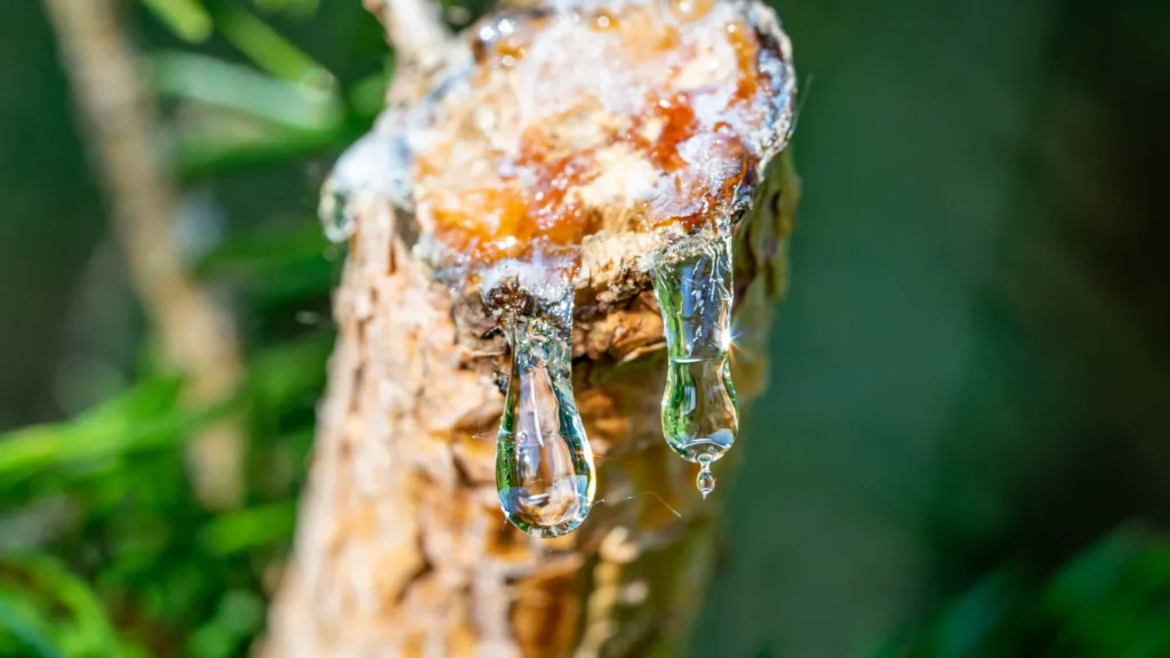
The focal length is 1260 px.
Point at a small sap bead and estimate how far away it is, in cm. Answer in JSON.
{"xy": [543, 436], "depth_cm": 10.0}
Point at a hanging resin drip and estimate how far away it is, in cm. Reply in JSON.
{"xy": [698, 359], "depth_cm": 9.8}
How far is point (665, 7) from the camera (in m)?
0.10
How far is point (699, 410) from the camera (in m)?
0.10
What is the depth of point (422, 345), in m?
0.10
